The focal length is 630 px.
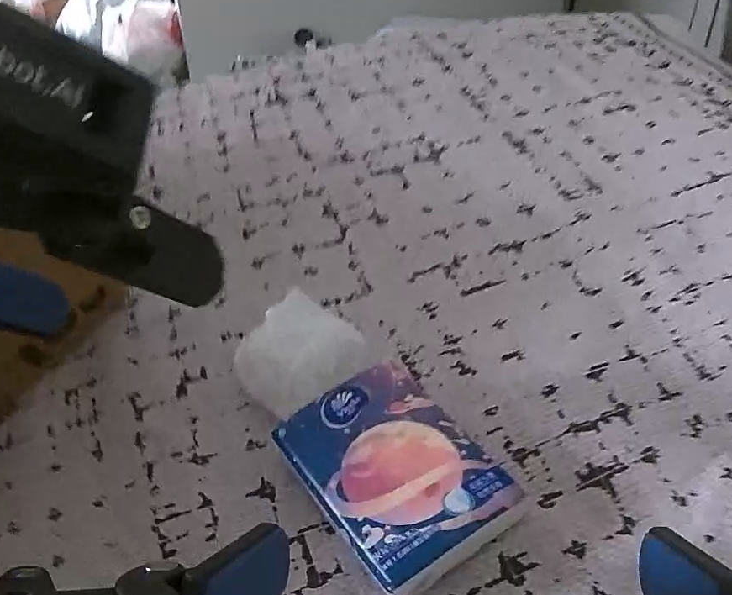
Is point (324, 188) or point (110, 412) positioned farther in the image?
point (324, 188)

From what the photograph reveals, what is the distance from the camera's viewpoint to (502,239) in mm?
277

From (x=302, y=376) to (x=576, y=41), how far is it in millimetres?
338

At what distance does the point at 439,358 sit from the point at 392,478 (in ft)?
0.222

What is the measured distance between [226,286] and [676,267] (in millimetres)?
197

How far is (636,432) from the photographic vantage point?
7.82 inches

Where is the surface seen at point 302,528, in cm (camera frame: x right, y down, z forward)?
(-2.2, 7.2, 18.9)

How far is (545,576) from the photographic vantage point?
0.550ft

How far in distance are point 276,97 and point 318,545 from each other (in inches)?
11.31

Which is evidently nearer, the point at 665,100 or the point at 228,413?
the point at 228,413

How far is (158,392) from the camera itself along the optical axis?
0.777 ft

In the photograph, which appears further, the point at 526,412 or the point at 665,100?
the point at 665,100

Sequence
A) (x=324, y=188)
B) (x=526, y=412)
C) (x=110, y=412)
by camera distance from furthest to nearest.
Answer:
(x=324, y=188)
(x=110, y=412)
(x=526, y=412)

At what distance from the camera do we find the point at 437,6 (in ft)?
4.348

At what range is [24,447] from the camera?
0.741 ft

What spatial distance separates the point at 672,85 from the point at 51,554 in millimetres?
420

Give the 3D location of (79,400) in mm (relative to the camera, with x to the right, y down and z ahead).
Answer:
(-120, 39, 240)

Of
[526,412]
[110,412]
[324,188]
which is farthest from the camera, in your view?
[324,188]

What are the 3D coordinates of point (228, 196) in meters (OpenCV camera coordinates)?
(-0.072, -0.053, 0.320)

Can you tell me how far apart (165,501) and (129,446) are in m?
0.031

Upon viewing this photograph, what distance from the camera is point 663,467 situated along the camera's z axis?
18.8 centimetres

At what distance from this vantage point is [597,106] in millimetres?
345

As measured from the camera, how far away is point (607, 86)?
1.178 ft
